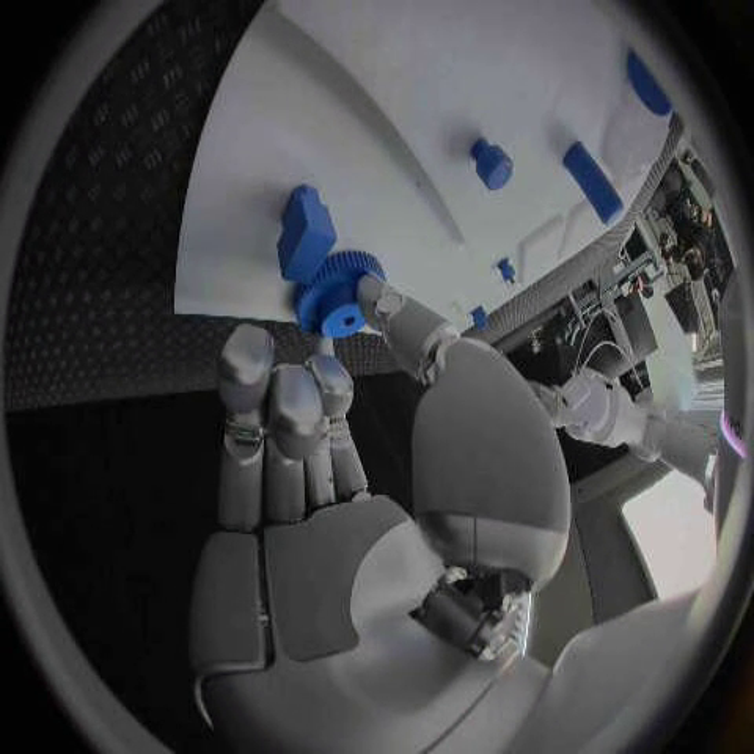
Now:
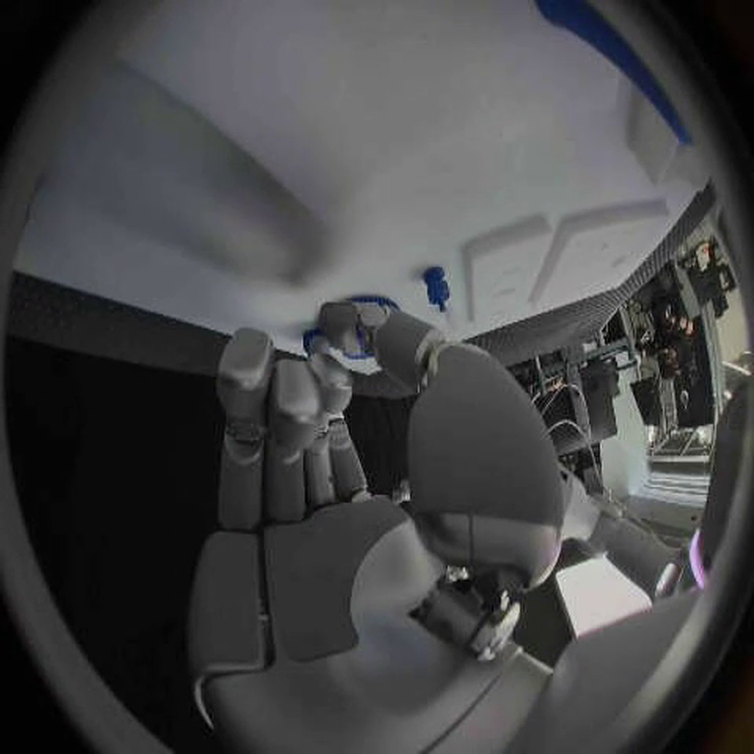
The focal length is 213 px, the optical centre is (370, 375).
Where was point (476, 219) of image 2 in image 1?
[527, 229]
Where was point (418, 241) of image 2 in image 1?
[499, 248]
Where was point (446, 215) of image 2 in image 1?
[513, 233]
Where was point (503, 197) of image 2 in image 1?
[540, 215]
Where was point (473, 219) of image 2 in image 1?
[525, 229]
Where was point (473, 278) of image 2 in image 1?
[525, 258]
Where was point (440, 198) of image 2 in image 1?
[512, 227]
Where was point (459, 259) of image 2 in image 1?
[517, 250]
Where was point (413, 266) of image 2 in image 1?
[494, 261]
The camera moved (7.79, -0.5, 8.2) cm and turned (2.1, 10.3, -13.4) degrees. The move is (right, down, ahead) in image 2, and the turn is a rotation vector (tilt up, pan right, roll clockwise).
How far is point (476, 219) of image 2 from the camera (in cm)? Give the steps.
In image 1: (527, 229)
Lens distortion: too large to triangulate
Depth by eye ≈ 8.5 cm
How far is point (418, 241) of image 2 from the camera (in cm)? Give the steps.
In image 1: (499, 248)
Lens distortion: too large to triangulate
Depth by eye ≈ 9.8 cm
